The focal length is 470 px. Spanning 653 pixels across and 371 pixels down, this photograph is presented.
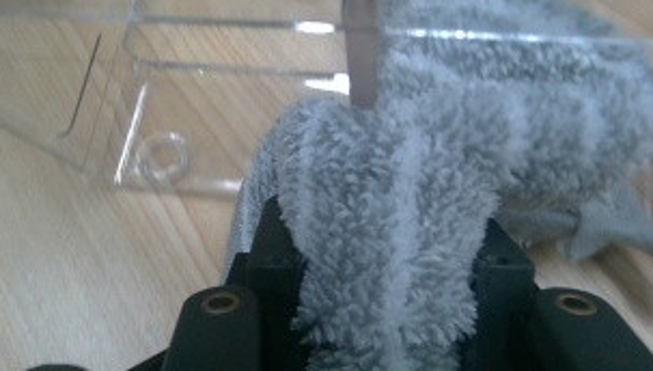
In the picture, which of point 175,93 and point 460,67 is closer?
point 460,67

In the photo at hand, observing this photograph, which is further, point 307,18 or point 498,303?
point 307,18

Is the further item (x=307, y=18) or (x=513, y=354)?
(x=307, y=18)

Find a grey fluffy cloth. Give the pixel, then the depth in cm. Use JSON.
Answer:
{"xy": [388, 234], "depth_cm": 7.6}

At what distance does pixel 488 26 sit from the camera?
93 millimetres

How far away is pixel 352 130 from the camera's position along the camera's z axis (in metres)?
0.08

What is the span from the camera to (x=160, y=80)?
0.15 meters

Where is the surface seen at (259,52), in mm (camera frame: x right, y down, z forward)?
(-22, -43, 153)

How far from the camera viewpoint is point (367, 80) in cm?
9.2

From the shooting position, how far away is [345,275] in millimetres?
75

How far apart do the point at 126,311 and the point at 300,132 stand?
0.263 feet

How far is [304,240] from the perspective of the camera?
7.8 centimetres

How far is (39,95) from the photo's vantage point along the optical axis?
155mm

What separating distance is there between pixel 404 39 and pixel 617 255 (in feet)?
0.22

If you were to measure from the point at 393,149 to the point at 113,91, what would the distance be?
4.37 inches

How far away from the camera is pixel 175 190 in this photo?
139 mm

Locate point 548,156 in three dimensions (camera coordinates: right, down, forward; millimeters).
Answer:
(41, -5, 86)

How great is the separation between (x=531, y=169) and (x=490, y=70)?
0.80 inches
